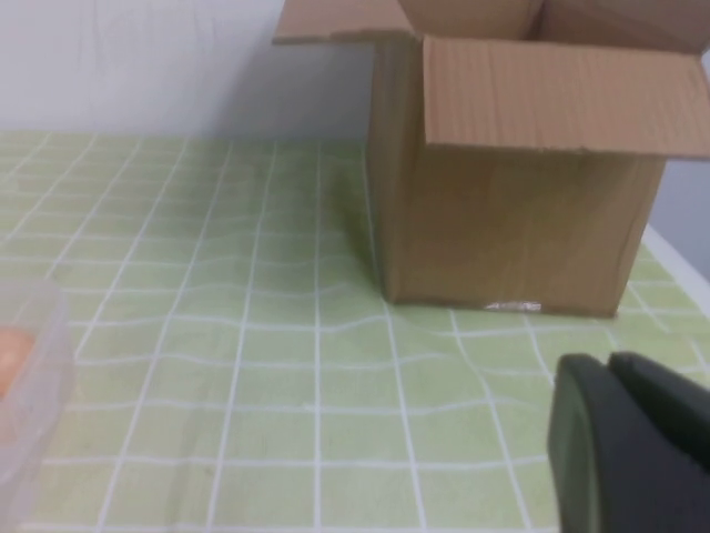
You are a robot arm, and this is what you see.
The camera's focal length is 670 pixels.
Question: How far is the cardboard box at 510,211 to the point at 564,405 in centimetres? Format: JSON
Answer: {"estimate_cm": 35.0}

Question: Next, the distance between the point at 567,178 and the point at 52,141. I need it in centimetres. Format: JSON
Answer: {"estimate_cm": 56.0}

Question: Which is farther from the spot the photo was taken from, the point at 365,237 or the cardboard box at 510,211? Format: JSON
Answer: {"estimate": "point at 365,237"}

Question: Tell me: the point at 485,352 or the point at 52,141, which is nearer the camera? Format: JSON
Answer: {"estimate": "point at 485,352"}

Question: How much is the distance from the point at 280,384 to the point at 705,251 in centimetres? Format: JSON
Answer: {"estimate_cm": 62.4}

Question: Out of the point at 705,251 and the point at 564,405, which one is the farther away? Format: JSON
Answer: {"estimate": "point at 705,251"}

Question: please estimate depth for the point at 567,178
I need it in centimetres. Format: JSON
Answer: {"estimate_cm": 42.8}

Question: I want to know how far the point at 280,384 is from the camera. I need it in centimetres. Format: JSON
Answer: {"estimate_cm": 39.5}

